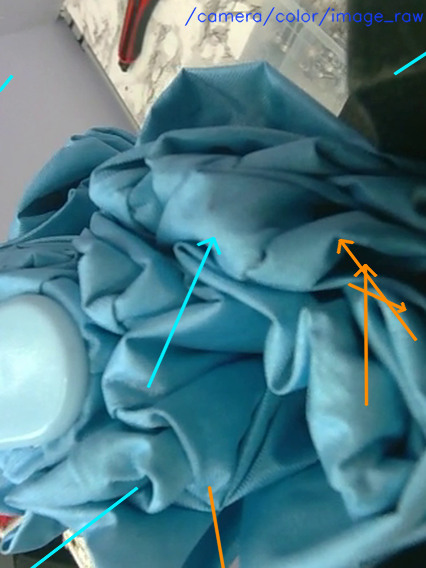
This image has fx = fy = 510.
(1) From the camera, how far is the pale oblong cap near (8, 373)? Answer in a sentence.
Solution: The camera sees the pale oblong cap near (8, 373) at a depth of 8.0 cm.
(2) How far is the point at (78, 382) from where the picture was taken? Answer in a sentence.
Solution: Measured from the camera, the point at (78, 382) is 7.5 cm away.
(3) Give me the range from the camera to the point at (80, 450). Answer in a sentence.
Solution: The depth of the point at (80, 450) is 7.6 cm.
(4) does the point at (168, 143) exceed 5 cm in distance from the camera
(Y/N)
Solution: Y
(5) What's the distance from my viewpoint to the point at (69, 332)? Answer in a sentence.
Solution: The point at (69, 332) lies at roughly 7.7 cm from the camera.
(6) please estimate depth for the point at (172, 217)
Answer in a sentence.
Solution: The point at (172, 217) lies at roughly 7.3 cm from the camera.
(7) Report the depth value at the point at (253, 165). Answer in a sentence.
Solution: Relative to the camera, the point at (253, 165) sits at a depth of 7.1 cm.
